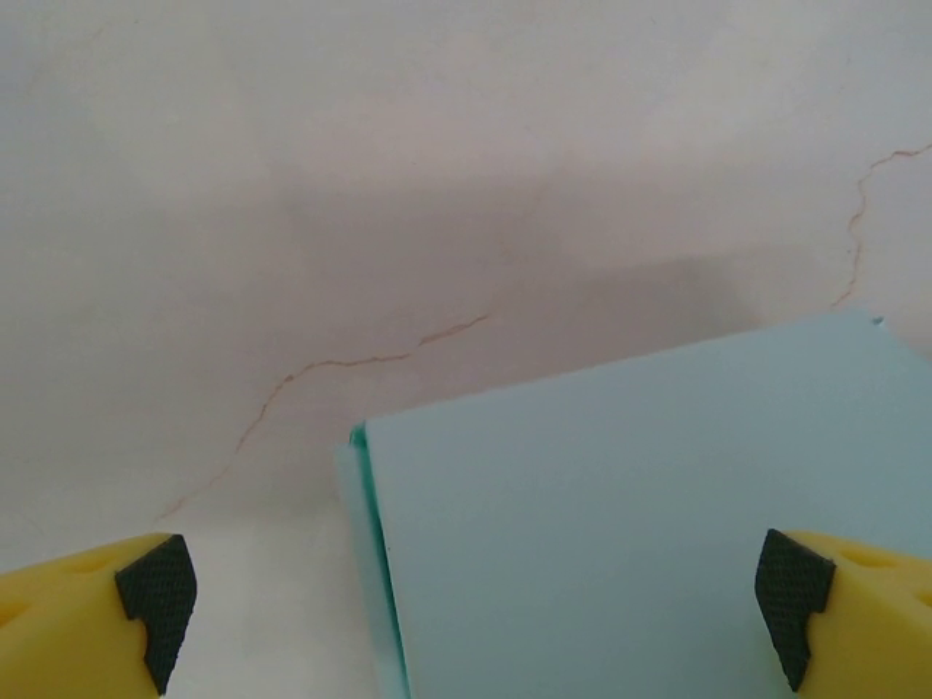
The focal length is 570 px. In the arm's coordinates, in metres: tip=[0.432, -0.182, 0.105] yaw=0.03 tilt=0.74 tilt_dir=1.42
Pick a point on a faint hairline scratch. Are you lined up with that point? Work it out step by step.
Faint hairline scratch: pixel (855, 236)
Where the gripper would land if lowered vertically: (446, 546)
Offset right in the picture ≈ 0.163 m
Offset up in the picture ≈ 0.109 m
Picture right, in the arm's axes = (cos(yaw), sin(yaw)) = (cos(0.03), sin(0.03)) = (1.000, 0.030)
Picture up, in the arm's axes = (-sin(yaw), cos(yaw)) = (-0.030, 1.000)
Move = offset right · picture right + offset up · picture up = 0.163 · (1.000, 0.030) + 0.109 · (-0.030, 1.000) = (0.160, 0.114) m
Target = tip + move = (0.432, -0.182) + (0.160, 0.114) = (0.592, -0.068) m
Distance to move = √(0.160² + 0.114²) = 0.196 m
Lined up (within 0.02 m)? 0.196 ≥ 0.02, so no
